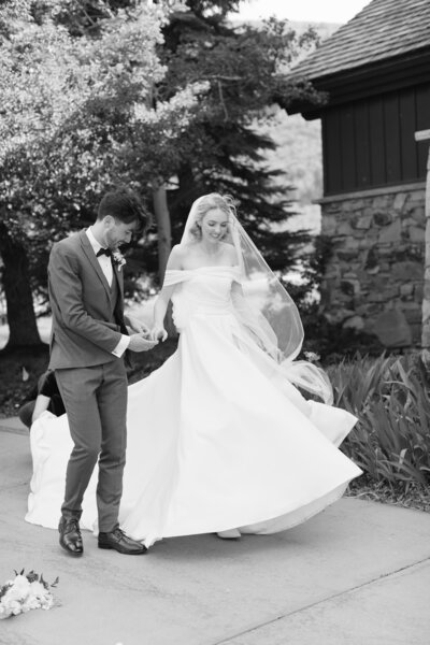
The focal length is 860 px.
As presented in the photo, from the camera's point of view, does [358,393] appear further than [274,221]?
No

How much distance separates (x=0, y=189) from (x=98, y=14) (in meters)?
4.86

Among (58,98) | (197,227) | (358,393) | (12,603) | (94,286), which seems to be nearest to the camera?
(12,603)

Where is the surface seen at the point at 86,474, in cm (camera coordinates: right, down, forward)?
(-68, 81, 458)

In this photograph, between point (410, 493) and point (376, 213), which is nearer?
point (410, 493)

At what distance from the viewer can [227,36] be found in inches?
581

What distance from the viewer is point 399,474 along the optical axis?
5770 millimetres

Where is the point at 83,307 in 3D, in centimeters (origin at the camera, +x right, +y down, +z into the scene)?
(-69, -8, 450)

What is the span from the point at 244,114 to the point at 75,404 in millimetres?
9652

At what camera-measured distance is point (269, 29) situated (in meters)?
13.3

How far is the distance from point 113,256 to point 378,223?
903cm

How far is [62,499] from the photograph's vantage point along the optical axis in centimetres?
540

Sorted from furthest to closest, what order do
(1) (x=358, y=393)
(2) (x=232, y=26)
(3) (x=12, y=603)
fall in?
(2) (x=232, y=26) > (1) (x=358, y=393) > (3) (x=12, y=603)

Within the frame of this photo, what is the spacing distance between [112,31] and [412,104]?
14.9 ft

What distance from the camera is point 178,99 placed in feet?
37.1

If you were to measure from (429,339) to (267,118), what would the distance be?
729 centimetres

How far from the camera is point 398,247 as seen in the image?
12.8m

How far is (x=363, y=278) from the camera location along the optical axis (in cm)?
1340

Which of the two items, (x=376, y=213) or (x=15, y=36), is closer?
(x=15, y=36)

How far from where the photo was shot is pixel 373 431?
6.22 metres

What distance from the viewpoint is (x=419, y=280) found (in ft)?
41.1

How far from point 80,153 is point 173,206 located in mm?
4930

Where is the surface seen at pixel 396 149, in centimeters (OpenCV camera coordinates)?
(270, -257, 1288)
